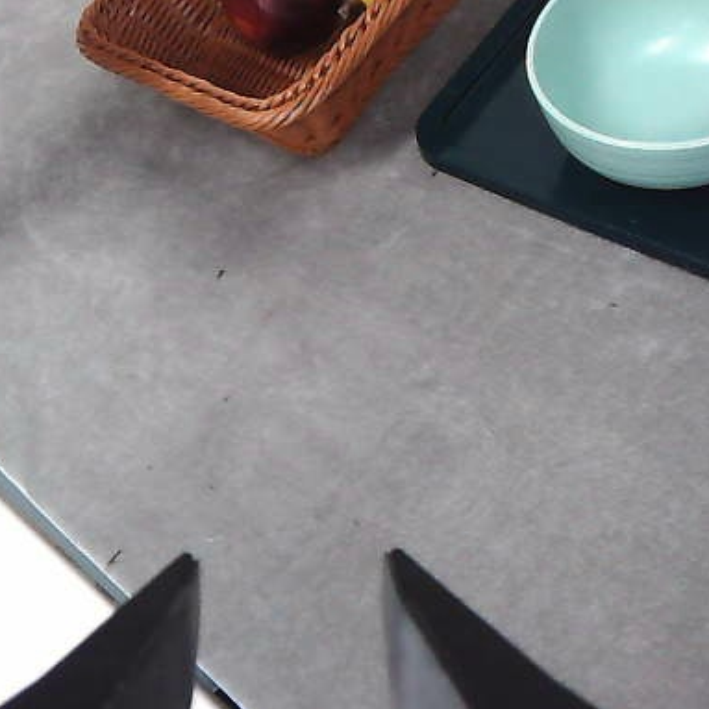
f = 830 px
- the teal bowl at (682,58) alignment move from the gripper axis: 0.183m right, 0.071m up.
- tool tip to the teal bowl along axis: 0.313m.
